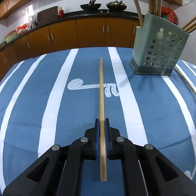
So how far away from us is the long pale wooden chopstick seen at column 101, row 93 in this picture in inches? 6.1 inches
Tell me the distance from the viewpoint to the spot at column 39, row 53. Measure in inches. 44.1 inches
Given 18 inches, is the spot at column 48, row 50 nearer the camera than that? no
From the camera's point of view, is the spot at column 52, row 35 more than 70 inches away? no
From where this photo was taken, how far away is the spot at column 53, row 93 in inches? 6.7 inches
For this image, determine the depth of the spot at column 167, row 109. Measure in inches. 5.5 inches
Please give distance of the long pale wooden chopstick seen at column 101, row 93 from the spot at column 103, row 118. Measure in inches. 1.9 inches
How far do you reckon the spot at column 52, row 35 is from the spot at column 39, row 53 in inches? 14.8 inches
